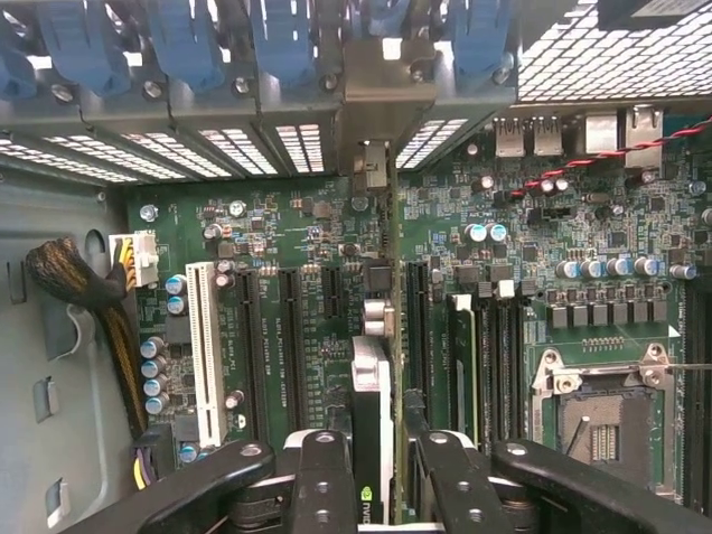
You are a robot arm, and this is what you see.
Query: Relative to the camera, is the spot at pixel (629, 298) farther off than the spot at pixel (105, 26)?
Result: Yes
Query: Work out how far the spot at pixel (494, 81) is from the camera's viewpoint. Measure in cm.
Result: About 10.5 cm
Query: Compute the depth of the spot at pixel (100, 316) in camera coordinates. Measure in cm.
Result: About 18.9 cm
